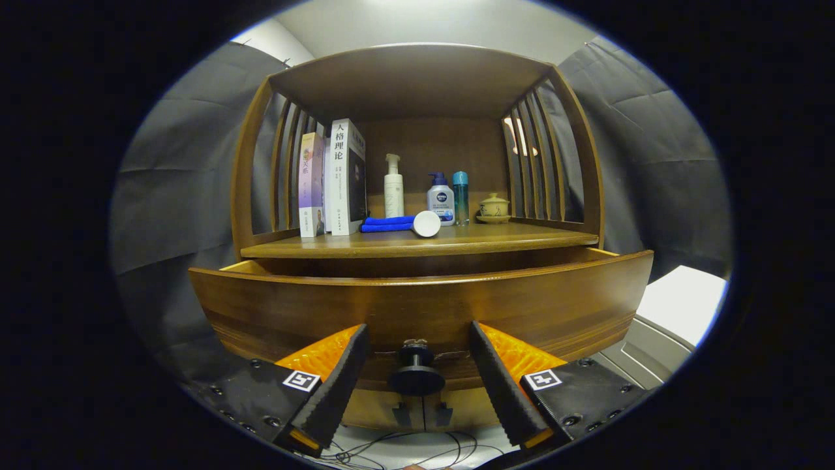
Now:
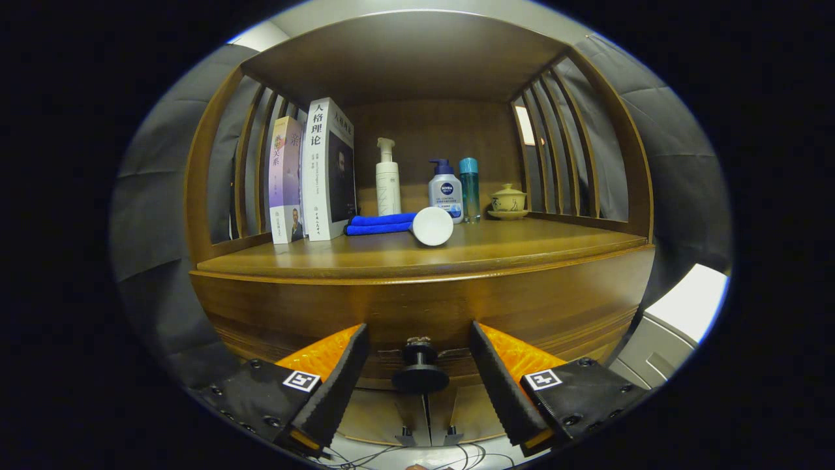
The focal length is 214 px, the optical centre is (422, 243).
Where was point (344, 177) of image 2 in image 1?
[359, 185]
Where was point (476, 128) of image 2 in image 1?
[469, 143]
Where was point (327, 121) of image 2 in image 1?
[347, 139]
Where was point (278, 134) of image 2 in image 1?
[306, 148]
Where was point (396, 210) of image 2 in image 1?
[400, 214]
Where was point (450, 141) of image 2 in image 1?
[447, 154]
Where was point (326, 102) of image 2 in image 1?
[346, 122]
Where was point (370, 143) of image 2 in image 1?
[378, 155]
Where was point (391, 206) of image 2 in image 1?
[396, 210]
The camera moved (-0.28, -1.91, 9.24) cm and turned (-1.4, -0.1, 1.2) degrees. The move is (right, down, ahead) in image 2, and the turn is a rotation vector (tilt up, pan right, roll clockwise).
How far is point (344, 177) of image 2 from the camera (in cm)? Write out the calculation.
Match in image 1: (359, 185)
Lens distortion: too large to triangulate
Depth by eye: about 35.7 cm
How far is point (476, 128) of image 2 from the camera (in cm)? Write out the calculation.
Match in image 1: (469, 143)
Lens distortion: too large to triangulate
Depth by eye: about 44.3 cm
